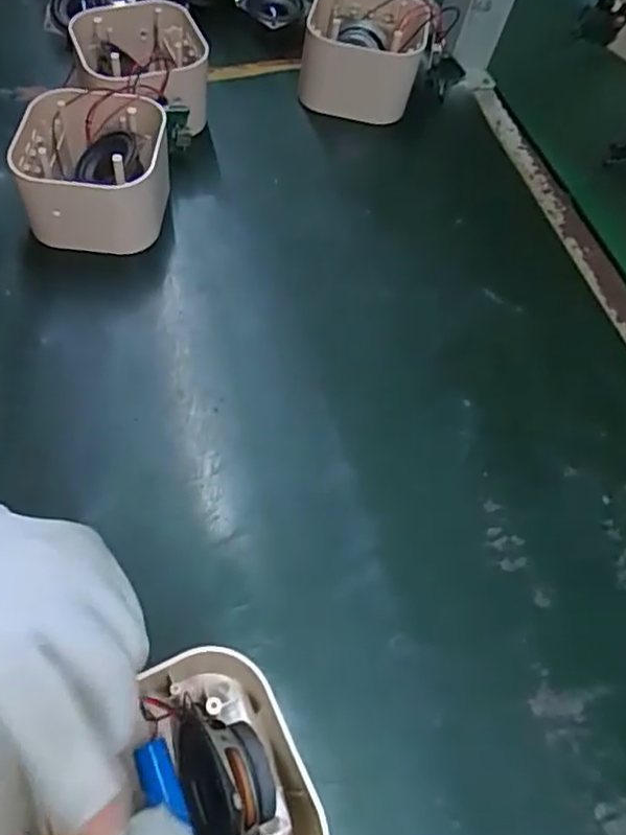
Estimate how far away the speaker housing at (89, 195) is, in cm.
42.9
